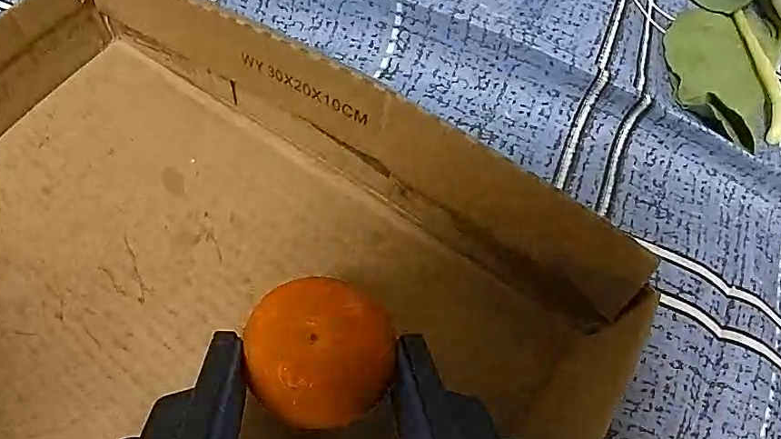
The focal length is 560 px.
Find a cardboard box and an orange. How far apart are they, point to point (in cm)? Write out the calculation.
Cardboard box: at (91, 193), depth ≈ 16.5 cm
Orange: at (318, 336), depth ≈ 10.9 cm
Gap across the image ≈ 7.6 cm
Depth gap = 16.5 - 10.9 = 5.6 cm
Straight-line distance = √(gap across the image² + depth gap²) = √(7.6² + 5.6²) = 9.4 cm
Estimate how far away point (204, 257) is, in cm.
15.0
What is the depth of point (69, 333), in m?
0.140
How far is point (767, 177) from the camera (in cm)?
14.4
